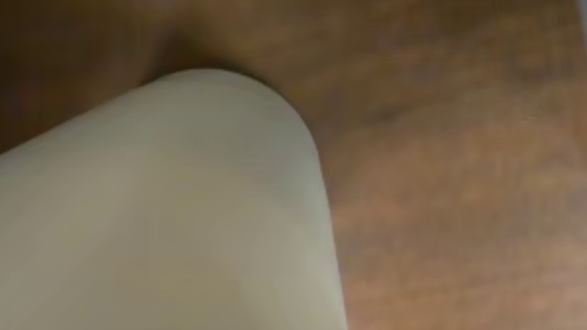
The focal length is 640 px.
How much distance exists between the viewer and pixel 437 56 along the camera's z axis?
0.20 meters

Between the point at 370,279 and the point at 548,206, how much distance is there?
0.07 m

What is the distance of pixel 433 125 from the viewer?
20.2 centimetres

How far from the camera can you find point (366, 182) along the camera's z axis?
0.690 ft

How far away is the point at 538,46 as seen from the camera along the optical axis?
0.19 meters

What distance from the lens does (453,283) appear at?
8.46 inches

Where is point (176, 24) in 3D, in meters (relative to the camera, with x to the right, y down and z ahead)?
(-0.035, -0.043, 0.206)

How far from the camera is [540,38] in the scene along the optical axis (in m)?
0.19

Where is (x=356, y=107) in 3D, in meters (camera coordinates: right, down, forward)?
(0.021, -0.018, 0.205)

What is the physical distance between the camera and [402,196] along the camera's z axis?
0.688 ft

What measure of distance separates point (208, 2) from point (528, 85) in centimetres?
10.2

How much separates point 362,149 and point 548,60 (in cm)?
6.4

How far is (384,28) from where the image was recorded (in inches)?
7.77

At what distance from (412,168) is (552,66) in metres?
0.05

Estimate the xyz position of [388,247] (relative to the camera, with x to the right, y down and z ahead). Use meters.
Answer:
(0.033, 0.028, 0.215)

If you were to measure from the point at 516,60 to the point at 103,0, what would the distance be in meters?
0.13

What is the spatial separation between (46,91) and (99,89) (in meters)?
0.02

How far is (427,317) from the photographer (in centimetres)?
22.0
